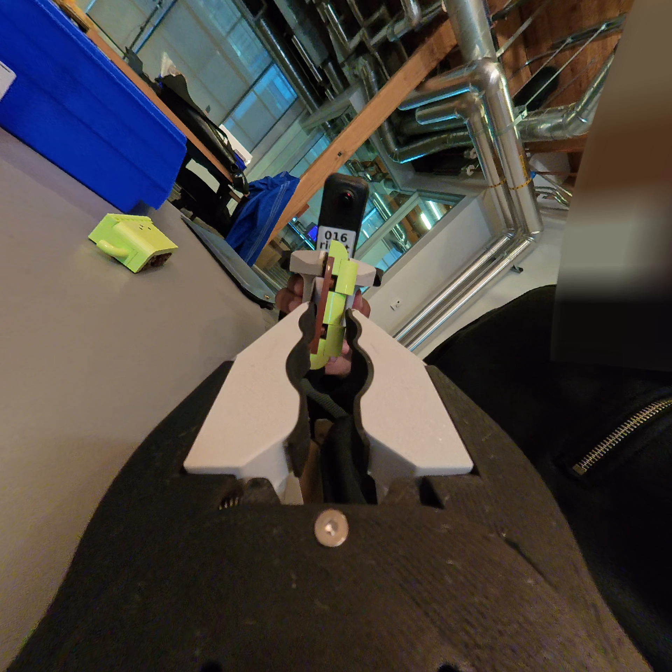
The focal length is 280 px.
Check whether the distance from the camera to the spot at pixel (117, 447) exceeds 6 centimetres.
yes
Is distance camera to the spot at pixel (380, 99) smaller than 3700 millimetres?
yes
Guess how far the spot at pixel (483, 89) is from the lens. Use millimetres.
roughly 2069 millimetres
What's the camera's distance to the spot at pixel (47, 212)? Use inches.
roughly 8.3 inches
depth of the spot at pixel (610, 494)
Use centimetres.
roughly 17.5 centimetres
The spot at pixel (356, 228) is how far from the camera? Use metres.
roughly 0.293 metres
